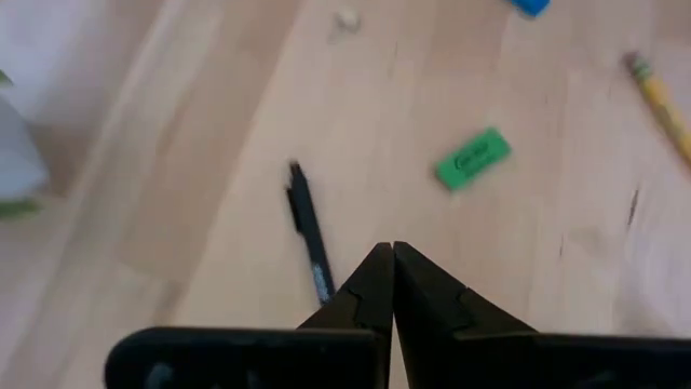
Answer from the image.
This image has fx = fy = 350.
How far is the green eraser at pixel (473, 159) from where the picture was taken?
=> Somewhere near 0.218 metres.
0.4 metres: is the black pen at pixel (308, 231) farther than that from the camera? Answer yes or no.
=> No
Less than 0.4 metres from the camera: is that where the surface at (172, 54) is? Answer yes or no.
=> Yes
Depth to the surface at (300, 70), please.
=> Around 0.234 metres.
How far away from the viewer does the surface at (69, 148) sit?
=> 0.218 metres, roughly.
